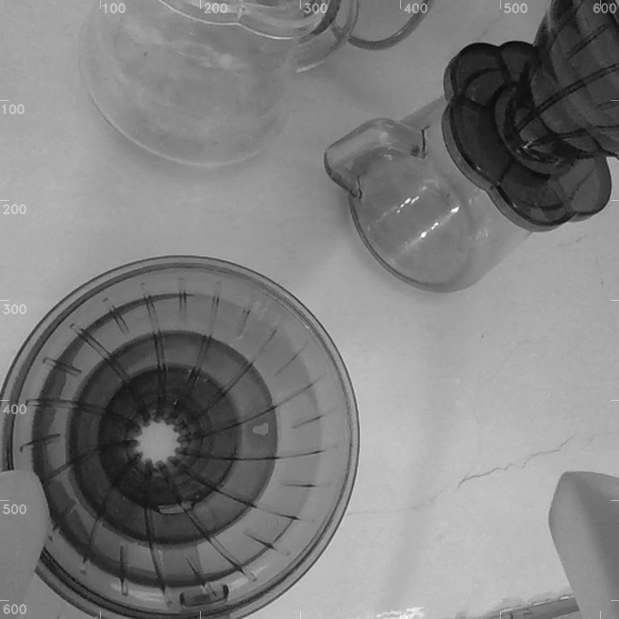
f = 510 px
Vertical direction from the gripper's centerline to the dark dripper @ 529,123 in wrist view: Up.
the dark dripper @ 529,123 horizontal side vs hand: Right.
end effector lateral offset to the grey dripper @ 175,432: 5.3cm to the left.
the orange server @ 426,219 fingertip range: 20.0cm.
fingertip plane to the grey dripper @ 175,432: 10.8cm.
